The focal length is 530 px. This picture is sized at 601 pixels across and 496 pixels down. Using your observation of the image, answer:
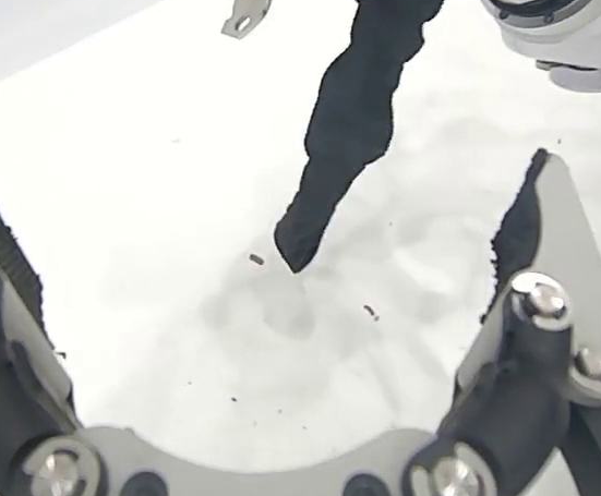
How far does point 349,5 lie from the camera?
59.9cm

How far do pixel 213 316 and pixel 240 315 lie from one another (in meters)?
0.017

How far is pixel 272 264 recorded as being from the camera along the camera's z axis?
1.193 feet

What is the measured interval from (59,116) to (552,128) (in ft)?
1.464

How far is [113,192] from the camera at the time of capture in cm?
38.4

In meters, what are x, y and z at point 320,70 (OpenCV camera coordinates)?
(0.021, -0.177, 0.509)

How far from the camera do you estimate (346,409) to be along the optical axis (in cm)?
31.2

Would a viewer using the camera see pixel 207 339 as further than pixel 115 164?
No

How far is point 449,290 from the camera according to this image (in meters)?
0.365

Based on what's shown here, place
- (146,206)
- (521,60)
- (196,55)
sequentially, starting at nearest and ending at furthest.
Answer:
(146,206) < (196,55) < (521,60)

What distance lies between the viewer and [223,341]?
1.069 ft

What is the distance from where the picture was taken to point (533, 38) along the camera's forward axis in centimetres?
29.4

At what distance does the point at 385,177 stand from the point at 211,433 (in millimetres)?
231

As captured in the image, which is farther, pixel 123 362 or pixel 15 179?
pixel 15 179

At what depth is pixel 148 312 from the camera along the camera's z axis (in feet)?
1.088

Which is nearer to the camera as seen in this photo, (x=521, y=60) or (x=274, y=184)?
(x=274, y=184)

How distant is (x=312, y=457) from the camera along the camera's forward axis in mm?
294

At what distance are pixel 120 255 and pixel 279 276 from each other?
0.108m

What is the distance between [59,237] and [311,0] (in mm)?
426

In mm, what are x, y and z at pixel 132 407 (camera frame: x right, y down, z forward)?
(-91, 85, 297)

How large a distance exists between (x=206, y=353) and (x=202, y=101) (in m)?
0.241

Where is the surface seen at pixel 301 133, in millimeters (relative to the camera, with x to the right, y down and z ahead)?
(1, -98, 448)

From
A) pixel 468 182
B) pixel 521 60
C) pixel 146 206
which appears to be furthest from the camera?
pixel 521 60
